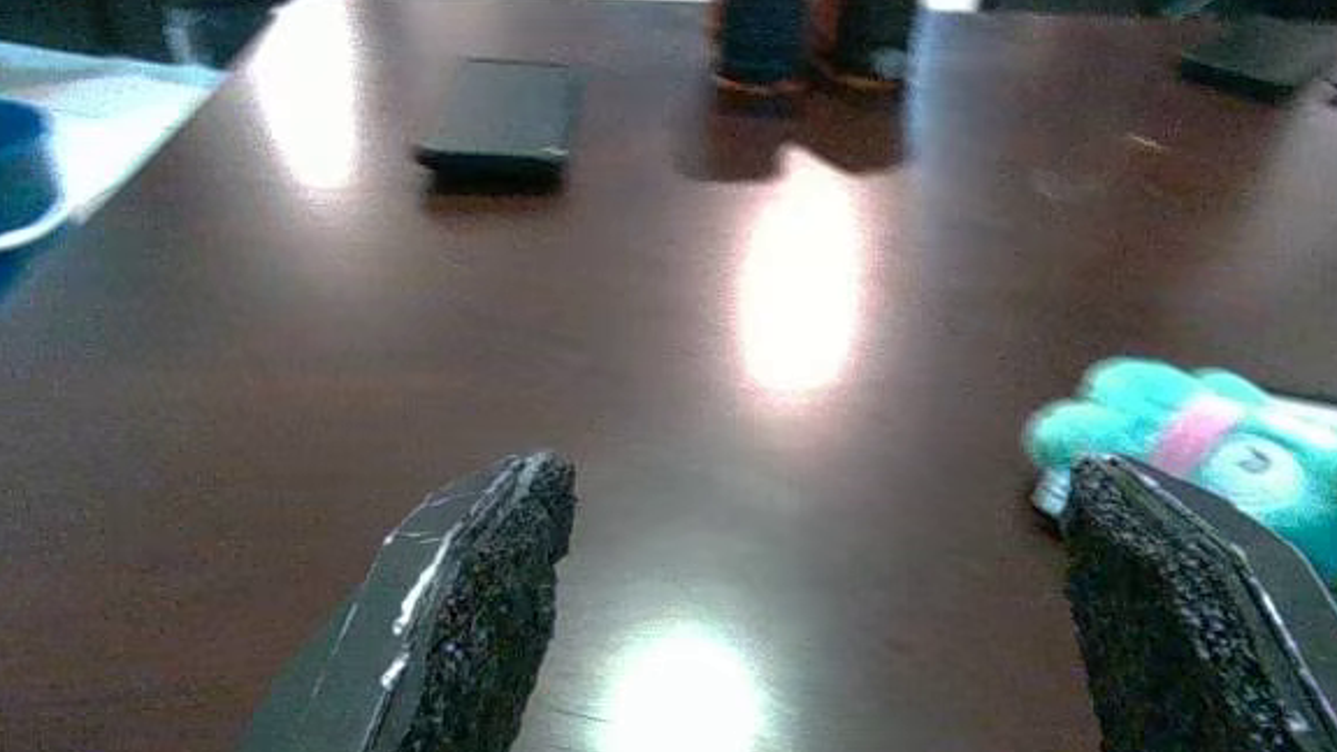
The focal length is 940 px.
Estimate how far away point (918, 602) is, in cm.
25.7
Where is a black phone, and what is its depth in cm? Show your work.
Pixel: (504, 128)
Opposite edges: (442, 116), (571, 126)
Size in the image = √((571 − 442)² + (126 − 116)²) = 129 px
Physical size ≈ 6.8 cm
Depth = focal length × physical size / size in the image = 940 × 6.8 / 129 = 49.6 cm
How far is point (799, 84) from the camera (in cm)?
58.3
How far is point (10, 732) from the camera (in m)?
0.215
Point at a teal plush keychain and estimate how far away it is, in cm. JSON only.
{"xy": [1205, 425], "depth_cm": 26.1}
